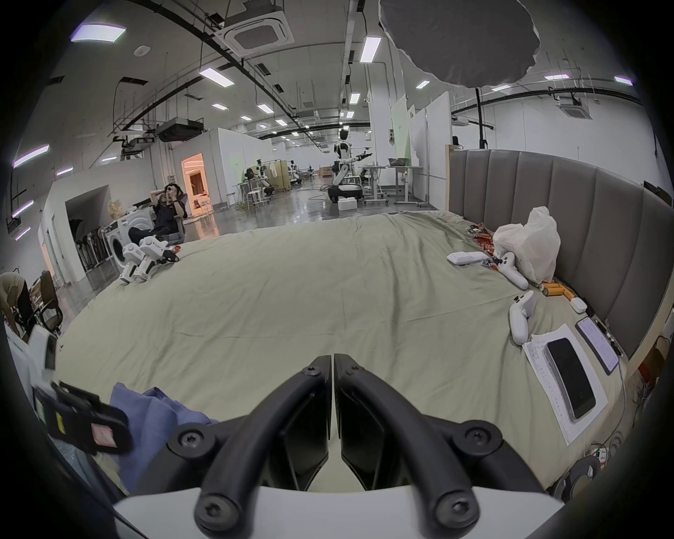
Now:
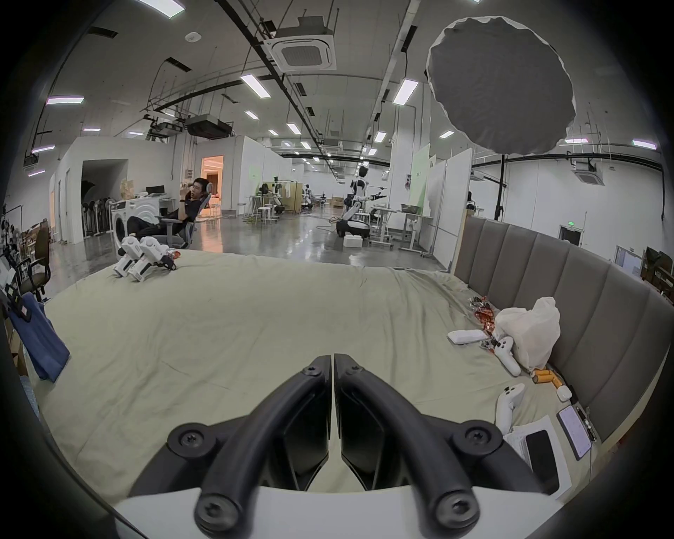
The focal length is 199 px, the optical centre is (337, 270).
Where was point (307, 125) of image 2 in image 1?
[278, 102]
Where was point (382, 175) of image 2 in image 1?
[365, 136]
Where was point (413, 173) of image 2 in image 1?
[394, 127]
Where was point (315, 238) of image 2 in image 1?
[310, 208]
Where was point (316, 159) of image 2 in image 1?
[295, 134]
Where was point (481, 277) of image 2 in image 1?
[474, 207]
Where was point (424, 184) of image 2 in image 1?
[408, 135]
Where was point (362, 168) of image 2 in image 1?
[343, 132]
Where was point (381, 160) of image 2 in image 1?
[361, 121]
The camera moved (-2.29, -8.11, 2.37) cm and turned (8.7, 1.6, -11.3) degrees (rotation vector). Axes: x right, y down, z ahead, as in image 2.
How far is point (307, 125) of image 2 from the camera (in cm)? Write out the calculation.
Match in image 1: (278, 102)
Lens distortion: too large to triangulate
Depth ~ 585.9 cm
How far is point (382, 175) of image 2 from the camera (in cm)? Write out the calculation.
Match in image 1: (365, 136)
Lens distortion: too large to triangulate
Depth ~ 630.6 cm
